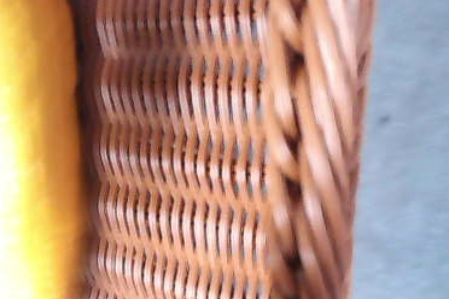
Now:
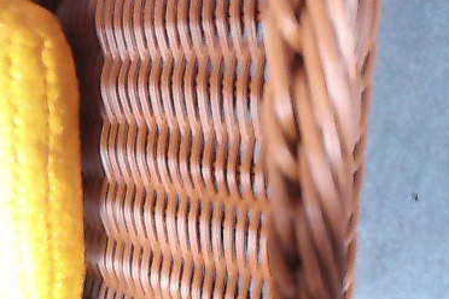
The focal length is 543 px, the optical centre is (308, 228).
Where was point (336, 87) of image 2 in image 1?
moved
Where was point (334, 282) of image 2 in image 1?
moved
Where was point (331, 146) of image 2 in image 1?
moved
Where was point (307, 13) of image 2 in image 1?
moved
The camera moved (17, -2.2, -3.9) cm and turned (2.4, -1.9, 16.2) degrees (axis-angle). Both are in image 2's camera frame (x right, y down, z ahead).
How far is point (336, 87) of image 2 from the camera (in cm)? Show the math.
In image 1: it moved, so can't triangulate
Depth by eye ≈ 8.9 cm
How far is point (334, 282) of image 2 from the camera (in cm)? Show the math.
In image 1: it moved, so can't triangulate
Depth by eye ≈ 9.7 cm
